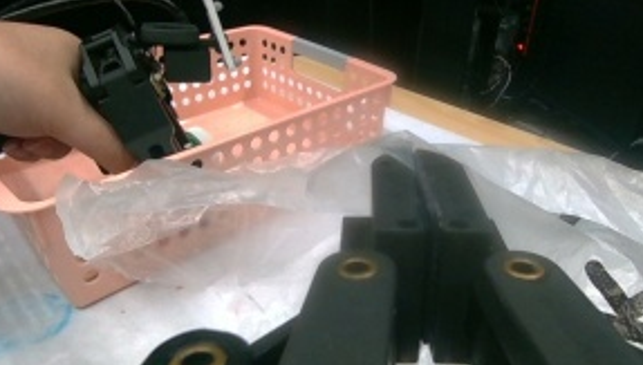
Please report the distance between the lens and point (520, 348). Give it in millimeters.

roughly 58 millimeters

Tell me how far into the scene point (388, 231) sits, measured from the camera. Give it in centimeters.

roughly 8.0 centimeters

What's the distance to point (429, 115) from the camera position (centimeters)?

roughly 56.5 centimeters

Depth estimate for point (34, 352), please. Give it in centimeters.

roughly 28.3 centimeters

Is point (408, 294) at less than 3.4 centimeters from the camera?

no

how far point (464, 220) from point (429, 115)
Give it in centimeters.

roughly 50.4 centimeters

